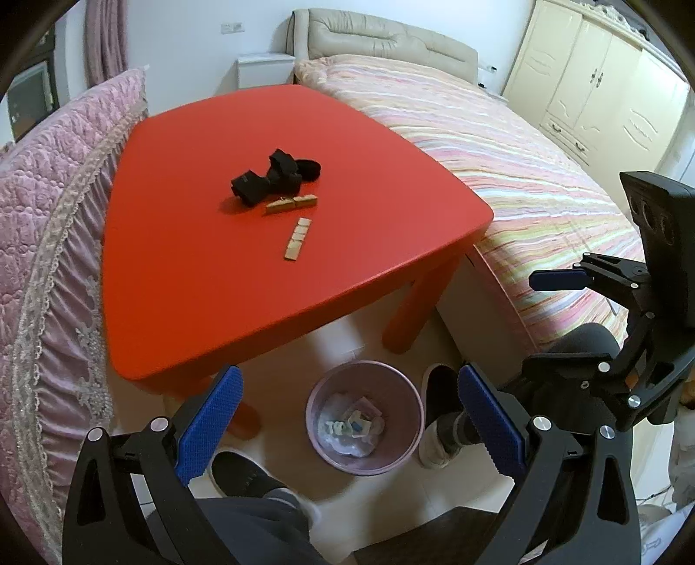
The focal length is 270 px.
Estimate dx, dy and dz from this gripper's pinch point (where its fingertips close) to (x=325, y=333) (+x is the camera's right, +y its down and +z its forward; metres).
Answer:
(-0.068, 0.070, 0.595)

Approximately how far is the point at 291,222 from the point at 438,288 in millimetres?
337

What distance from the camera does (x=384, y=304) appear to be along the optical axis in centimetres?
80.7

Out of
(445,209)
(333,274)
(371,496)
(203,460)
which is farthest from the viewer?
(371,496)

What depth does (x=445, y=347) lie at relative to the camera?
0.751 metres

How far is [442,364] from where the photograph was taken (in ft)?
2.309

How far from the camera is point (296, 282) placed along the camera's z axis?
235mm

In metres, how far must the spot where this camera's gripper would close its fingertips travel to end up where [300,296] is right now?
0.111

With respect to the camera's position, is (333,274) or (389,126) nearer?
(333,274)

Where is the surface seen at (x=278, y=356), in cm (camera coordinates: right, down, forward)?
(-18.8, 16.0, 66.7)

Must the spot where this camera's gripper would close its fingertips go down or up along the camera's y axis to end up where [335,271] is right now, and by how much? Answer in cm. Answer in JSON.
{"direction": "up", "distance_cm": 5.6}

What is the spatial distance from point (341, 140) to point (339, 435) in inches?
23.96

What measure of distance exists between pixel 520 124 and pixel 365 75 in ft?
3.657

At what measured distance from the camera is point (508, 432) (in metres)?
0.065

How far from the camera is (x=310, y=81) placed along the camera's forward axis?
1012mm

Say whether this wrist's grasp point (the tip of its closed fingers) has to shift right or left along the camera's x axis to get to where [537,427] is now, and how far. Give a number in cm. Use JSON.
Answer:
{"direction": "right", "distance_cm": 5.9}

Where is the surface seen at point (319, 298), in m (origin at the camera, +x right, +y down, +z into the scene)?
(-0.027, 0.003, 0.229)

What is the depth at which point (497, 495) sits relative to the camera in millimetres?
524

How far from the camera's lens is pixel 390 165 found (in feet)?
1.249

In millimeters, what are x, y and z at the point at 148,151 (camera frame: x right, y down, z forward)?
(-383, -270, 341)

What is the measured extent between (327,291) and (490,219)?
0.278 metres

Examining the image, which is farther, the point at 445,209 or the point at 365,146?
the point at 365,146

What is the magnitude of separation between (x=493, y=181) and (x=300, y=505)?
33.75 inches

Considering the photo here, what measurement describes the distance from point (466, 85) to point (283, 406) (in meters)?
2.321

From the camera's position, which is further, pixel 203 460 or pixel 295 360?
pixel 295 360

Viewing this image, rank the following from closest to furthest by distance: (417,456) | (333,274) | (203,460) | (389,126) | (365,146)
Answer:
1. (203,460)
2. (333,274)
3. (365,146)
4. (417,456)
5. (389,126)

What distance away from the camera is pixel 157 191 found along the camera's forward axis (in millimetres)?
281
